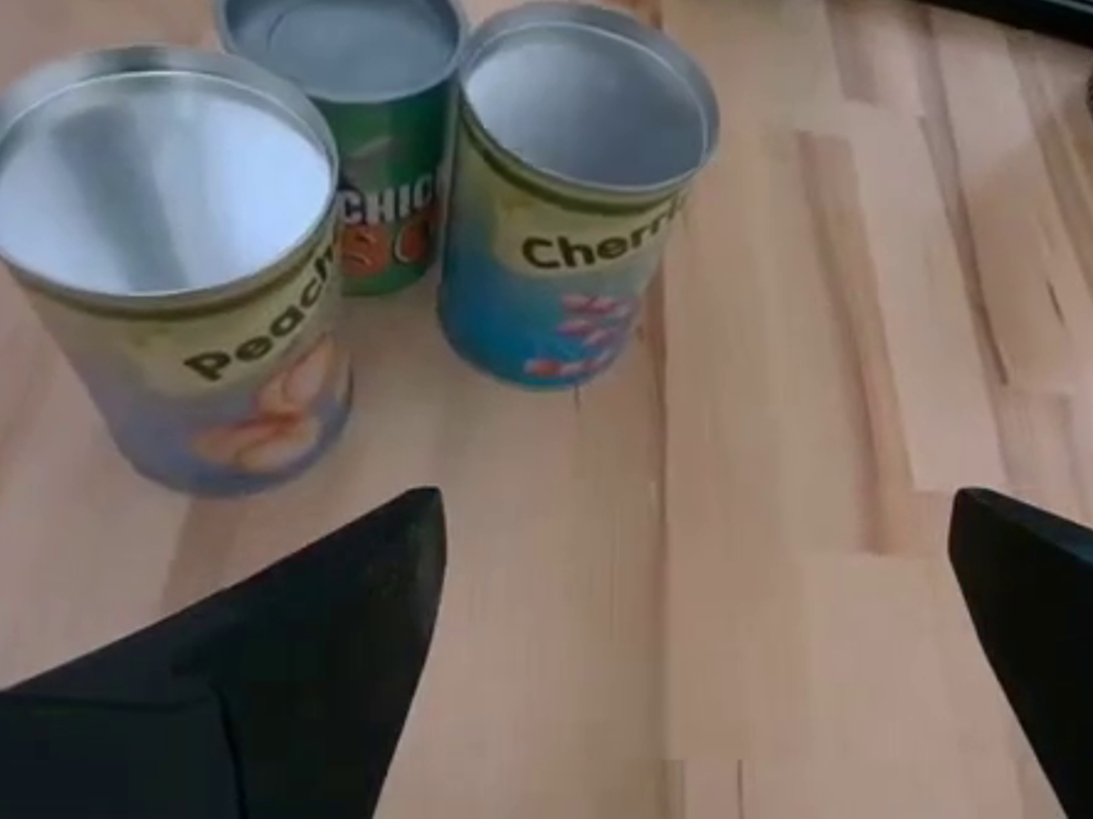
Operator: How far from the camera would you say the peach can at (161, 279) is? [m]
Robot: 0.149m
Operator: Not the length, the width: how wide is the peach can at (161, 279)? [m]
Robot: 0.069m
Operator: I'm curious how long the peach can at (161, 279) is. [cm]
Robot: 11.5cm
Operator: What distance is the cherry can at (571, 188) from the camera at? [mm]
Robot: 190mm
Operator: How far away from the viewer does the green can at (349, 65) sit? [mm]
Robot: 212mm
